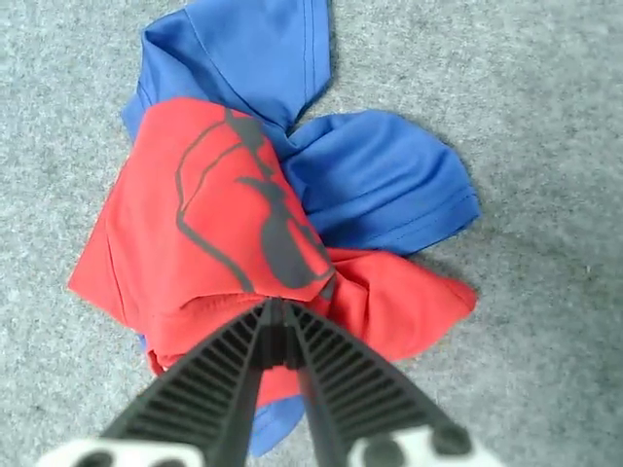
At what distance from the camera does the spot at pixel 70,162 appear (inches)? Answer in a sentence.
I'd say 12.3 inches.

At what distance from the camera does the spot at pixel 421,216 appear (inches)? Answer in a sentence.
I'd say 10.2 inches.

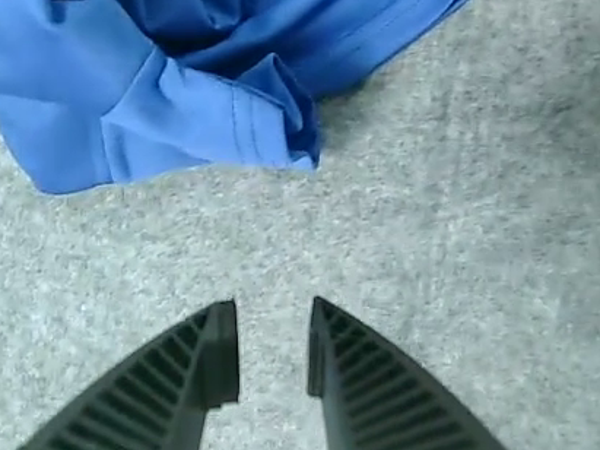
At what distance from the camera does the spot at pixel 251,19 appear (inches)? Answer in a sentence.
I'd say 10.5 inches.

At what distance from the camera does the spot at pixel 92,43 appear (inches)? Answer in a sentence.
I'd say 7.5 inches.

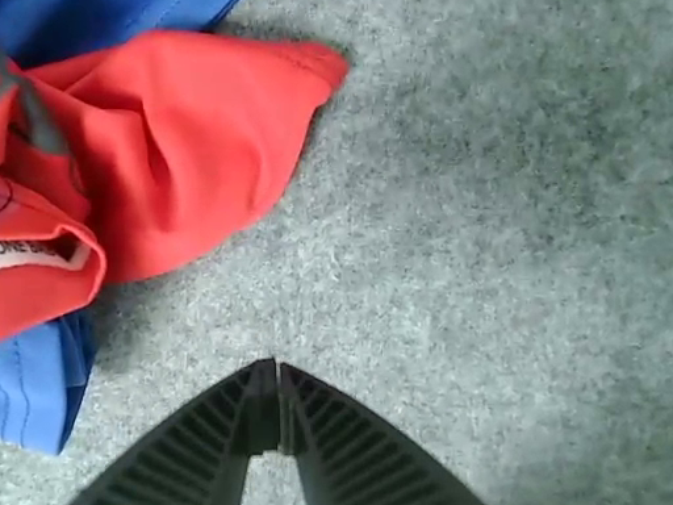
At what distance from the camera does the spot at pixel 86,408 appear (inches)? Answer in a sentence.
I'd say 8.4 inches.

At what distance from the camera does the spot at pixel 65,120 appear (inches)? Answer in a sentence.
I'd say 6.5 inches.

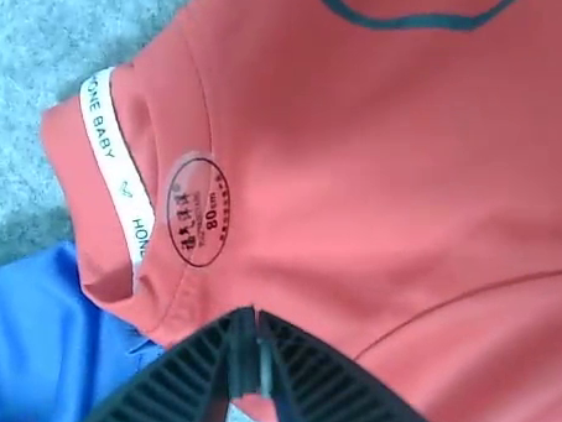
At what distance from the camera does the spot at pixel 504,5 appear (inches)? Answer in a sentence.
I'd say 6.3 inches.

At what distance from the camera does the spot at pixel 51,357 appear (inches)? Answer in a sentence.
I'd say 7.7 inches.

